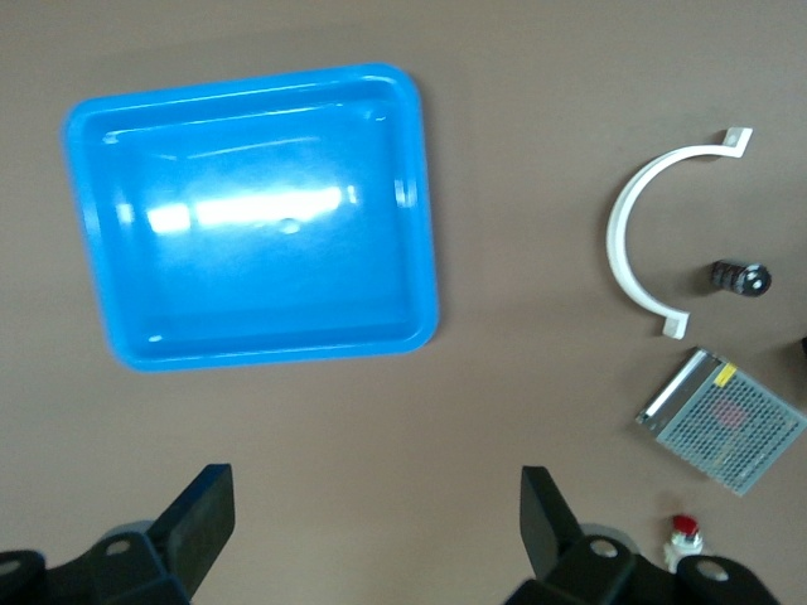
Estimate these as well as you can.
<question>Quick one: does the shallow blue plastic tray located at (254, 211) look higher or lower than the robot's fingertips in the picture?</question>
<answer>higher</answer>
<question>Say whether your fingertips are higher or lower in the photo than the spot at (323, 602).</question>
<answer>higher</answer>
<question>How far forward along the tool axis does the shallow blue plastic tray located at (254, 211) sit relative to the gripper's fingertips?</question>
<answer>0.332 metres</answer>
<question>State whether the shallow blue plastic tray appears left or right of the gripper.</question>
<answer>left</answer>
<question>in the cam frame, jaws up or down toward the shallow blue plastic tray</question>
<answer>up</answer>
